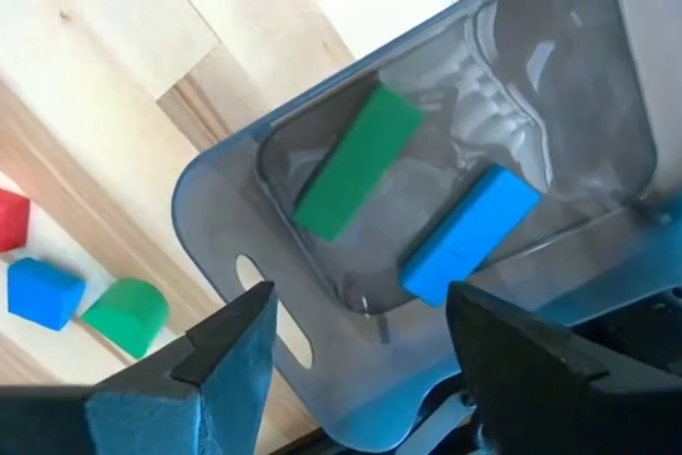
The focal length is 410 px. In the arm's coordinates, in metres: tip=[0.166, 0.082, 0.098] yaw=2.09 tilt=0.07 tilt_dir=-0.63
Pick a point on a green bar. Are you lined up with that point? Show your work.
Green bar: pixel (352, 159)
Spot straight below the gripper: (361, 196)
Offset right in the image ≈ -0.005 m
Offset up in the image ≈ 0.018 m
Image right, in the arm's axes = (cos(yaw), sin(yaw)) = (cos(2.09), sin(2.09)) = (-0.496, 0.868)
Image up, in the arm's axes = (-sin(yaw), cos(yaw)) = (-0.868, -0.496)
Move = offset right × image right + offset up × image up = -0.005 × (-0.496, 0.868) + 0.018 × (-0.868, -0.496) = (-0.013, -0.013) m
New position = tip + move = (0.166, 0.082) + (-0.013, -0.013) = (0.153, 0.069) m
Distance to move = √((-0.013)² + (-0.013)²) = 0.018 m
Lined up (within 0.02 m)? 0.018 < 0.02, so yes
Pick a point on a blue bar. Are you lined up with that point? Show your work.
Blue bar: pixel (467, 234)
Spot straight below the gripper: (361, 196)
Offset right in the image ≈ 0.052 m
Offset up in the image ≈ -0.018 m
Image right, in the arm's axes = (cos(yaw), sin(yaw)) = (cos(2.09), sin(2.09)) = (-0.496, 0.868)
Image up, in the arm's axes = (-sin(yaw), cos(yaw)) = (-0.868, -0.496)
Move = offset right × image right + offset up × image up = 0.052 × (-0.496, 0.868) + (-0.018) × (-0.868, -0.496) = (-0.010, 0.054) m
New position = tip + move = (0.166, 0.082) + (-0.010, 0.054) = (0.156, 0.136) m
Distance to move = √((-0.010)² + 0.054²) = 0.055 m
Lined up (within 0.02 m)? 0.055 ≥ 0.02, so no
